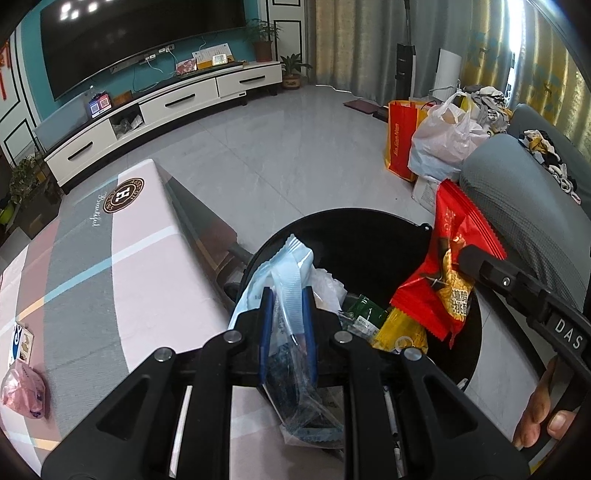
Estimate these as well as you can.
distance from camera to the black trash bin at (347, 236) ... 24.8 cm.
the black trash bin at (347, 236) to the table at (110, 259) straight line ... 28.4 cm.
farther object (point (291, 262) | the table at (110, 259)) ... The table at (110, 259).
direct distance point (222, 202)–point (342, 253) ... 73.5 cm.
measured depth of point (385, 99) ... 159.2 cm.
